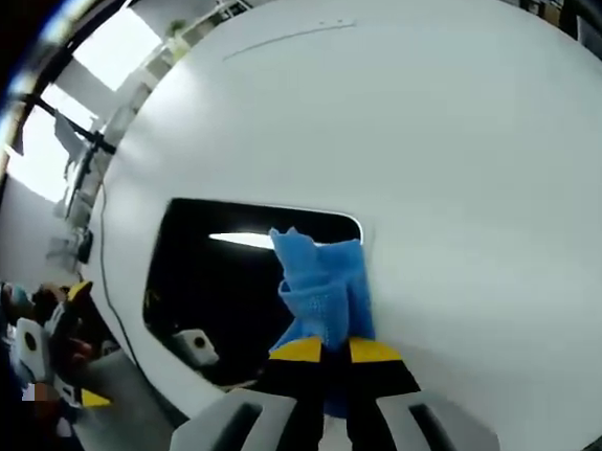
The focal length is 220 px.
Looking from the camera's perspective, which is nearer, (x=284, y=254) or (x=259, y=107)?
(x=284, y=254)

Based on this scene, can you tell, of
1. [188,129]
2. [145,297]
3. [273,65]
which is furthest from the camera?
[188,129]

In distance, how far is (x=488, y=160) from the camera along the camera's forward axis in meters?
0.122

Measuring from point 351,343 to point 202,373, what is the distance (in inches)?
6.01

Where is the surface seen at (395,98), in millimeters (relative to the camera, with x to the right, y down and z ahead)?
(84, -121, 169)

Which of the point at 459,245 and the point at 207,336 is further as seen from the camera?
the point at 207,336

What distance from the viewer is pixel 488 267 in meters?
0.104

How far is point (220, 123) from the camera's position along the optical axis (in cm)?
25.3

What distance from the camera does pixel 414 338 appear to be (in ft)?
0.363

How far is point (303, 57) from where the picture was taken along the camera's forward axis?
247mm

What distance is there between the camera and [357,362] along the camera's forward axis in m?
0.076

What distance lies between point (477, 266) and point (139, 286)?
357mm

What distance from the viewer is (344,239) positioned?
14.3 cm

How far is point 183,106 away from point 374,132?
0.375 m

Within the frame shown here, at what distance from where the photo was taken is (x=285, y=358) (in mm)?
82

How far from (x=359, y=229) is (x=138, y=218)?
0.320m

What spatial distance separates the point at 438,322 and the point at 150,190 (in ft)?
1.247

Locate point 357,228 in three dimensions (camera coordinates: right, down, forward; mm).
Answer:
(37, 2, 142)

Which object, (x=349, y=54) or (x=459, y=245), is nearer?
(x=459, y=245)

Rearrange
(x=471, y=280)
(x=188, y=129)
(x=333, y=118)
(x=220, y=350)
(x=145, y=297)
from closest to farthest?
(x=471, y=280)
(x=220, y=350)
(x=333, y=118)
(x=145, y=297)
(x=188, y=129)

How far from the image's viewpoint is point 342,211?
15.4 cm

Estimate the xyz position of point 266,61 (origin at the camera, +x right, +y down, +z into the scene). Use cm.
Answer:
(-6.3, -26.3, 28.0)
